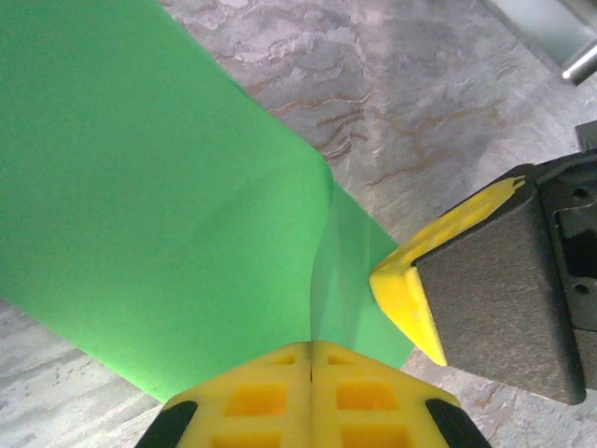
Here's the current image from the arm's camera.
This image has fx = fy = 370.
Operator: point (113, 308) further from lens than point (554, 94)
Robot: no
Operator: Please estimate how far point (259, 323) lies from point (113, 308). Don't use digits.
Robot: five centimetres
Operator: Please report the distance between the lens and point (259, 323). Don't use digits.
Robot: thirteen centimetres
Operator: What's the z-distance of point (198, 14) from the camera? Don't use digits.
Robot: thirteen centimetres
